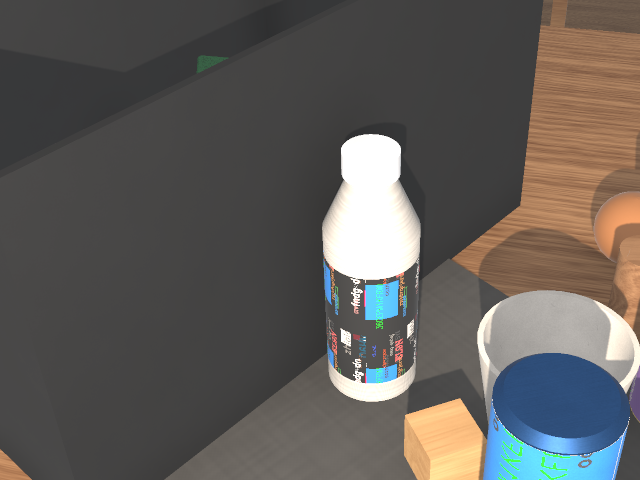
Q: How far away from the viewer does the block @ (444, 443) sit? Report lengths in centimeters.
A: approx. 49.0cm
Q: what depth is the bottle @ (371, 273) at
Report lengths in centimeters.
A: approx. 49.7cm
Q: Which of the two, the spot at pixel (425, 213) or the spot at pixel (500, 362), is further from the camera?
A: the spot at pixel (425, 213)
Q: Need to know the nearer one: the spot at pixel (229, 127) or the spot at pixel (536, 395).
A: the spot at pixel (536, 395)
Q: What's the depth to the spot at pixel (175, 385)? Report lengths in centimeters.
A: approx. 49.2cm
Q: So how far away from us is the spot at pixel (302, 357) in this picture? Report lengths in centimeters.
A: approx. 57.0cm
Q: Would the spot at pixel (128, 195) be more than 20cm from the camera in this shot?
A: yes
